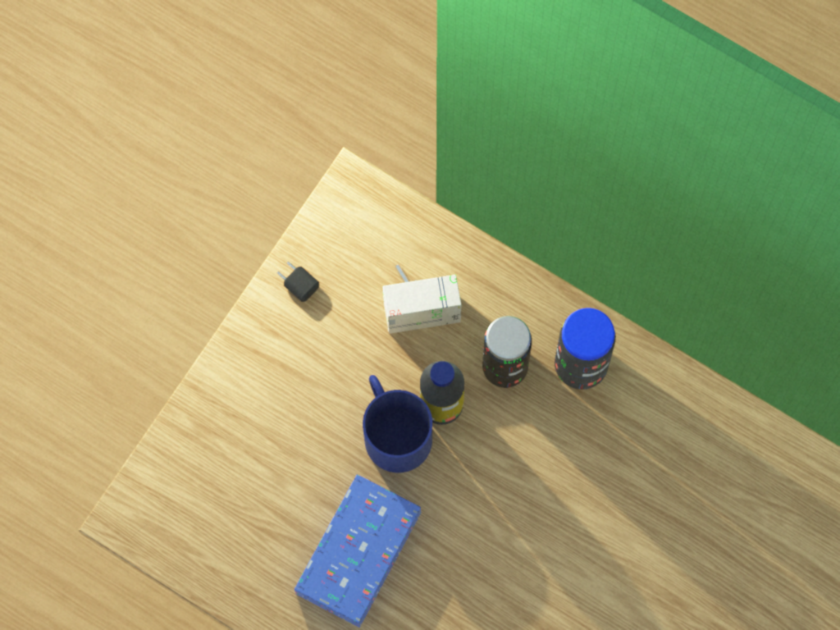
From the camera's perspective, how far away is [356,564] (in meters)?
2.927

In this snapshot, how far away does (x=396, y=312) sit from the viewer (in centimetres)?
297.8

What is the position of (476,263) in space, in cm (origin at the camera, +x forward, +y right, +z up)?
(308.2, 7.5, 6.9)

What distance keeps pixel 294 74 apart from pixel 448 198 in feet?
1.327

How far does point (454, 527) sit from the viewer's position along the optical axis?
2980 millimetres

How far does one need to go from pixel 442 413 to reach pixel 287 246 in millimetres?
328

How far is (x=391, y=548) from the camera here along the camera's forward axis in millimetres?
2933

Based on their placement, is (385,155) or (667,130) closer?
(667,130)

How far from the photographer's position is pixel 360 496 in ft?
9.686

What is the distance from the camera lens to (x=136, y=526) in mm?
2983

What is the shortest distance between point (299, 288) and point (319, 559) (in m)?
0.369

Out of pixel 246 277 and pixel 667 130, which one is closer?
pixel 667 130

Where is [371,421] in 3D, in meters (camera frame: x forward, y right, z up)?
(3.006, -0.064, -0.139)

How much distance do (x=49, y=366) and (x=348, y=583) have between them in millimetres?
1218

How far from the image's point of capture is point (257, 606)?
2.952 meters

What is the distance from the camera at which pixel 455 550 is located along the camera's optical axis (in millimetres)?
2971

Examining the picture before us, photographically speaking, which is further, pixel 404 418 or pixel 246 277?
pixel 246 277
